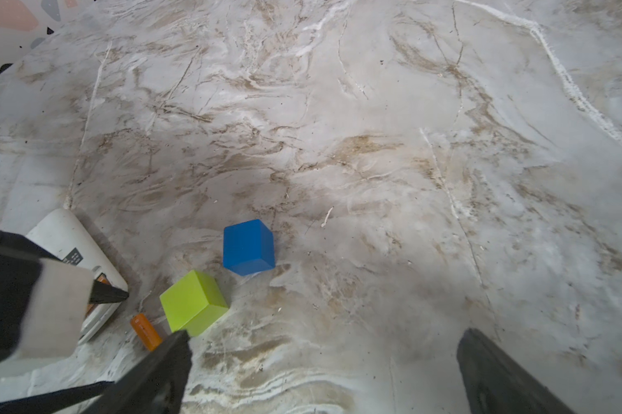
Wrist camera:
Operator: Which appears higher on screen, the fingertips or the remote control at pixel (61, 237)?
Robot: the remote control at pixel (61, 237)
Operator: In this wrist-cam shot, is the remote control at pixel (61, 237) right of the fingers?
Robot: nope
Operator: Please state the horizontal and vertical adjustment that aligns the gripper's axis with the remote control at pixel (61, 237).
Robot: left 24.3 centimeters, down 6.8 centimeters
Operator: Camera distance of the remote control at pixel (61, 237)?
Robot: 25.7 centimeters
